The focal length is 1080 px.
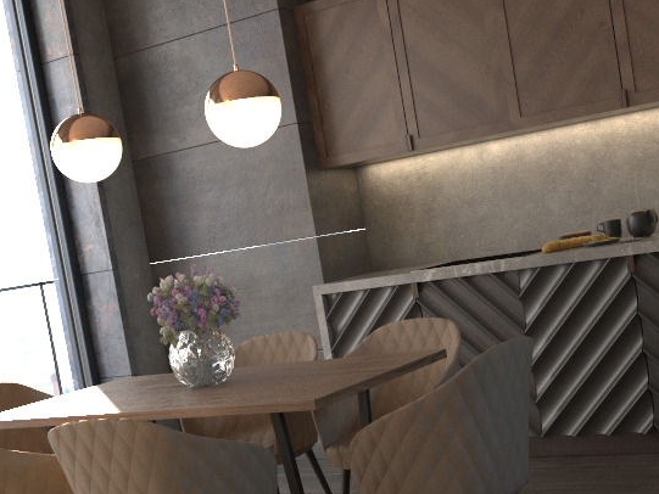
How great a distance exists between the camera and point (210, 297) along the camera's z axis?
11.6 feet

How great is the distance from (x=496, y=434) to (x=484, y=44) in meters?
2.77

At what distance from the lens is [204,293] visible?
3.53 meters

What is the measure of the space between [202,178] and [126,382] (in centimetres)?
214

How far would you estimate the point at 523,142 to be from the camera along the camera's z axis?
5511 mm

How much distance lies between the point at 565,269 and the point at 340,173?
5.22 ft

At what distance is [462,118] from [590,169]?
27.2 inches

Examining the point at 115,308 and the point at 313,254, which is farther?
the point at 115,308

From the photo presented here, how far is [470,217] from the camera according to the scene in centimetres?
572

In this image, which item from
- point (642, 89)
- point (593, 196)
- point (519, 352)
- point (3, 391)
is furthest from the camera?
point (593, 196)

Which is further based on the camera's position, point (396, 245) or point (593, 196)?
point (396, 245)

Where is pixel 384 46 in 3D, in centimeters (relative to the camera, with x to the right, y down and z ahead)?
(28, -101, 551)

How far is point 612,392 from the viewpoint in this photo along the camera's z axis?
4758 millimetres

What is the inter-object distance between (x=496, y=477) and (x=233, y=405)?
2.51 feet

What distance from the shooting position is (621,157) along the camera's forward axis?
5231 millimetres

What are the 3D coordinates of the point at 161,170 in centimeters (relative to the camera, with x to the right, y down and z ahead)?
(-95, -43, 623)

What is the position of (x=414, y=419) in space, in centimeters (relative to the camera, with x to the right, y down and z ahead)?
(23, 46, 283)

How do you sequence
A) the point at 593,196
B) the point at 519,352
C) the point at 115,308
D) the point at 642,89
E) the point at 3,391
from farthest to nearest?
the point at 115,308 > the point at 593,196 > the point at 642,89 > the point at 3,391 > the point at 519,352

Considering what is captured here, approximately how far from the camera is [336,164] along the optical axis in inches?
226

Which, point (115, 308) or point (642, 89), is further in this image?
point (115, 308)

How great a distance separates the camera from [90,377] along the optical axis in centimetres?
617

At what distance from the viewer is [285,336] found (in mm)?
4422

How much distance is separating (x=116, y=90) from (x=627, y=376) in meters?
3.36
